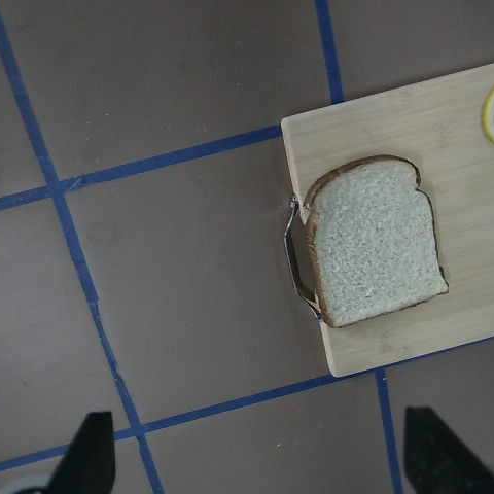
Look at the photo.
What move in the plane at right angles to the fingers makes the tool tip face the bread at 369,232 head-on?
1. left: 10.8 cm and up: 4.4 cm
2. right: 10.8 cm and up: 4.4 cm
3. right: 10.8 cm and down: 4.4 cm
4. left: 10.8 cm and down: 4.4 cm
2
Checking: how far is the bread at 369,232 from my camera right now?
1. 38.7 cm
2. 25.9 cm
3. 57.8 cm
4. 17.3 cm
1
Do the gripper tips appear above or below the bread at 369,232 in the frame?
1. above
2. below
2
